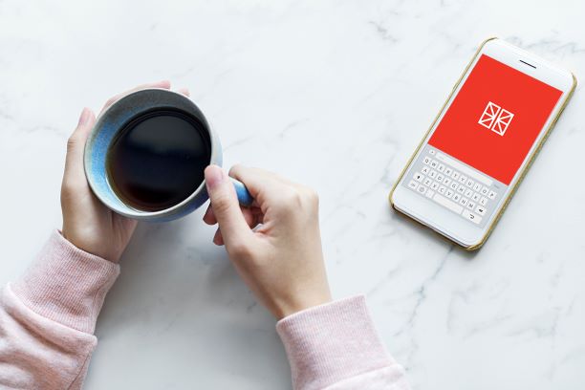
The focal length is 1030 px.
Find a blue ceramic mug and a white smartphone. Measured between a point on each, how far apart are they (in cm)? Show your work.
Blue ceramic mug: at (109, 135), depth: about 67.3 cm
White smartphone: at (482, 143), depth: about 72.8 cm
Gap across the image: about 25.4 cm
Depth gap = 72.8 - 67.3 = 5.5 cm
Straight-line distance = sqrt(gap across the image^2 + depth gap^2) = sqrt(25.4^2 + 5.5^2) = 26.0 cm
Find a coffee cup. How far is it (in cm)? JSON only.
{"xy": [120, 129], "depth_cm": 67.7}
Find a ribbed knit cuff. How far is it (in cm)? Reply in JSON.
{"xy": [66, 284], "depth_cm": 68.9}
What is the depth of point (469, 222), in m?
0.72
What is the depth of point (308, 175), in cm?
73.7
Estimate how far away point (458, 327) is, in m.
0.71
